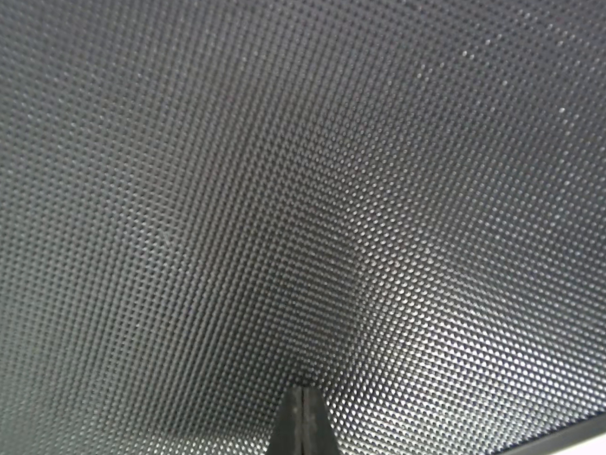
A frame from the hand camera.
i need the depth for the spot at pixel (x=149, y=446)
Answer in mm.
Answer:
116 mm from the camera.
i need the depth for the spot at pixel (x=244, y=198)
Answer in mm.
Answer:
87 mm from the camera.
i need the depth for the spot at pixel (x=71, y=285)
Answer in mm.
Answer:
91 mm from the camera.
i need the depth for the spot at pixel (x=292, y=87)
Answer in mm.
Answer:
81 mm from the camera.
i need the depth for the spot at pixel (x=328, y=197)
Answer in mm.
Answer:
88 mm from the camera.
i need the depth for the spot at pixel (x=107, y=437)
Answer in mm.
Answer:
111 mm from the camera.
